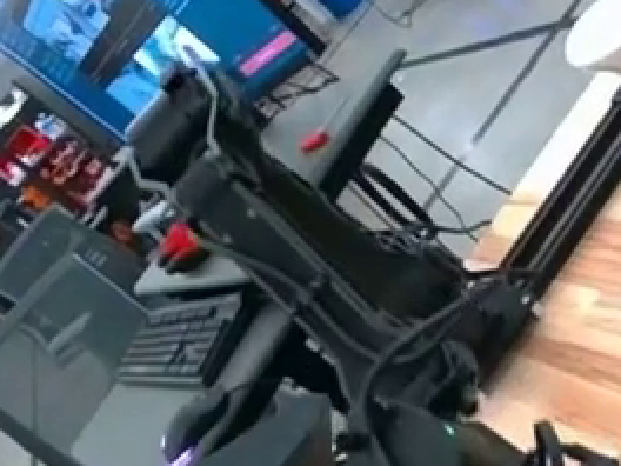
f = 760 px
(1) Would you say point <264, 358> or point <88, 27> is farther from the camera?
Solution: Point <88, 27>
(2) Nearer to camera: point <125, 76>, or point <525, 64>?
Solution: Point <125, 76>
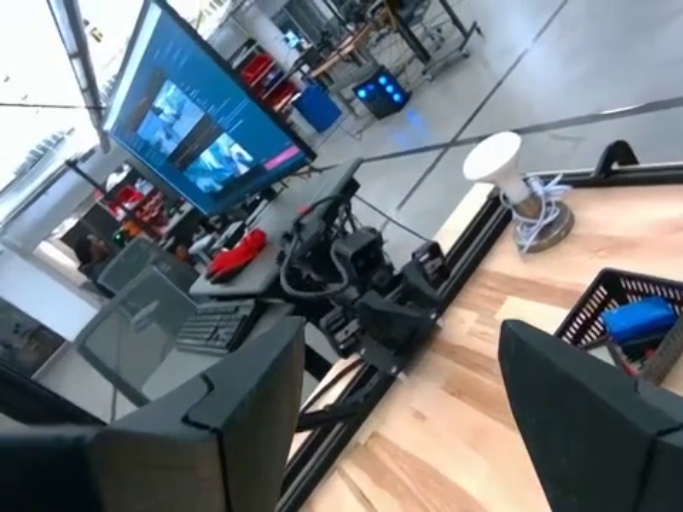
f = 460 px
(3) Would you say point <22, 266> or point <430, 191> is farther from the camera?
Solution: Point <22, 266>
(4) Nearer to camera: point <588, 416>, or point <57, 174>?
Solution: Point <588, 416>
